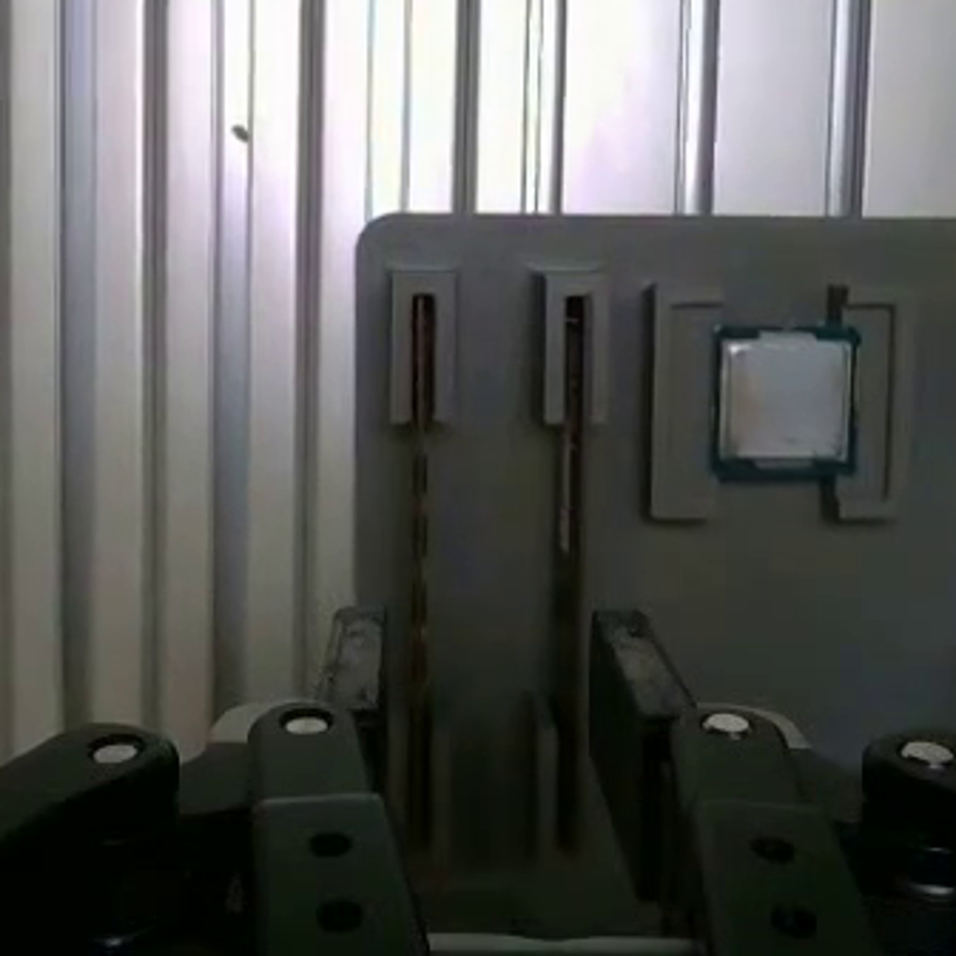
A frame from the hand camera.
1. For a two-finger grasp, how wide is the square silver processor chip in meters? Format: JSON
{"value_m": 0.033}
